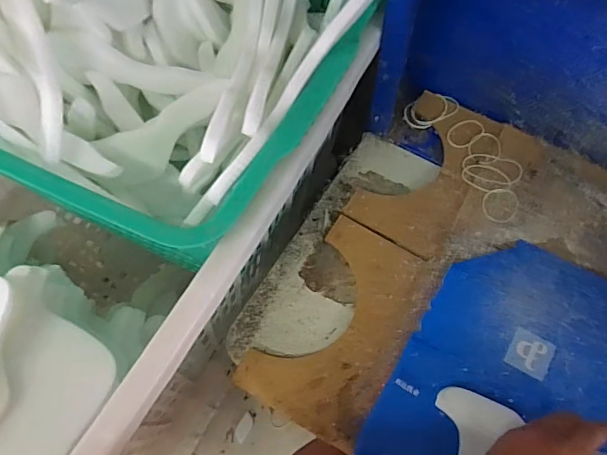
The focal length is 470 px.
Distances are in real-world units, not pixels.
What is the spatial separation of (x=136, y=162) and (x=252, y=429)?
2.518ft

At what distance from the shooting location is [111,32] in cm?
50.5

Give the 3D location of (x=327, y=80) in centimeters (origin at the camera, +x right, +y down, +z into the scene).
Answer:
(2.4, -14.1, 46.1)

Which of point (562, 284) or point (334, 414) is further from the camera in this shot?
point (562, 284)

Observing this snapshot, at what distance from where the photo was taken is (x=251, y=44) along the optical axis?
0.501m

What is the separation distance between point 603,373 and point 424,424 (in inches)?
8.09

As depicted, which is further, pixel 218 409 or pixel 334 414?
pixel 218 409

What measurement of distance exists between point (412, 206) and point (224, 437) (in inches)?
30.04

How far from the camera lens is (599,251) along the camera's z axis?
562 mm

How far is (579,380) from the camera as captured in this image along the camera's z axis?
1.561ft

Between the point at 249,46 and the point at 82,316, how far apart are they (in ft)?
1.122

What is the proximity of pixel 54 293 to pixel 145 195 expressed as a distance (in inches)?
5.46

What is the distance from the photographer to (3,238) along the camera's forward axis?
56.4cm

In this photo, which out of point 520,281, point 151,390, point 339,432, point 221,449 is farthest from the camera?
point 221,449

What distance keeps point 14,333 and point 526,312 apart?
523mm

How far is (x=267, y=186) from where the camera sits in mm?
433

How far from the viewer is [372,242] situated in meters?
0.572

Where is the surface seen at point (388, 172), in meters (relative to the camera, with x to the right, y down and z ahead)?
(0.116, -0.073, 0.630)

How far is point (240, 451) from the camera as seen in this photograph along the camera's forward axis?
1.047 metres

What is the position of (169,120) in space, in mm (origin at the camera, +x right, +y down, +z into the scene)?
(-140, -113, 518)

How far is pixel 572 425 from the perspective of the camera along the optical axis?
1.233ft

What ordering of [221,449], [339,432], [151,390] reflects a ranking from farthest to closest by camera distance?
[221,449] → [339,432] → [151,390]

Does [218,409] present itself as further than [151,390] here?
Yes
